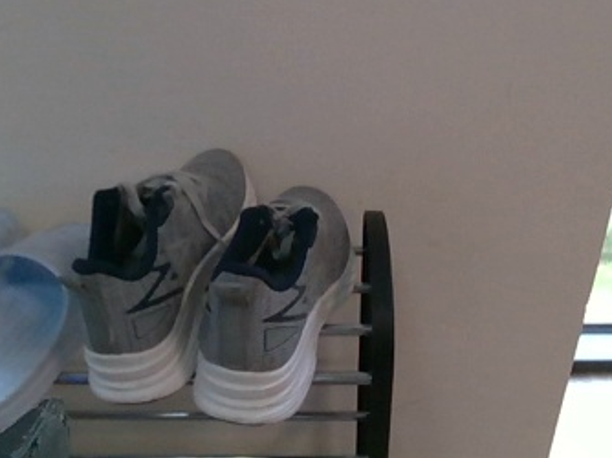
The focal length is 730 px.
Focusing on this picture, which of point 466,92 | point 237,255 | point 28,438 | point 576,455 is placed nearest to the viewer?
point 28,438

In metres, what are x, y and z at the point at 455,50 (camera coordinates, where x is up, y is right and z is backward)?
(0.133, 0.111, -0.547)

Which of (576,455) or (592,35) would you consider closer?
(592,35)

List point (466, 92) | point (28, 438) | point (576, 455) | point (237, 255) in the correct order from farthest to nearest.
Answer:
point (576, 455)
point (466, 92)
point (237, 255)
point (28, 438)

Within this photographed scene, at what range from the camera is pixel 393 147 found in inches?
23.07

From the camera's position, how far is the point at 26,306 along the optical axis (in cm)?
51.3

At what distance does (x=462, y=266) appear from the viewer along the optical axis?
0.649 meters

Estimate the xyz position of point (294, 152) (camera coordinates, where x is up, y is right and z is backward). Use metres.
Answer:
(0.060, -0.009, -0.586)

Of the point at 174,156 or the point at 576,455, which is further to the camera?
the point at 576,455

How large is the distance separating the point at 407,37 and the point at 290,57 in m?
0.087

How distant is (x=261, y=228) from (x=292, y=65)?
0.151 metres

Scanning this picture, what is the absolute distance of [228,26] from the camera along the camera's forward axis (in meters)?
0.536

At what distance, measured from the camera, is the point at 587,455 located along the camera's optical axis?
1063 mm

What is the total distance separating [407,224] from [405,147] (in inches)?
2.81

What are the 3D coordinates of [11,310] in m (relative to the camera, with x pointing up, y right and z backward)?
(-0.057, -0.206, -0.511)

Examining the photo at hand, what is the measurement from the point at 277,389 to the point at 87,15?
30.0 centimetres

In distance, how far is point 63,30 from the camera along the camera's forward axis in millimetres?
537

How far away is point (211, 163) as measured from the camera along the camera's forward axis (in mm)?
555

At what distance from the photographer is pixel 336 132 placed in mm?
578

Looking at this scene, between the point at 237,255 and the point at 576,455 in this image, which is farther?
the point at 576,455

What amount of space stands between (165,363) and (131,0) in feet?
0.846

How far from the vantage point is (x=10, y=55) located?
1.797 feet

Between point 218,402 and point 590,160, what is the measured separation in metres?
0.361
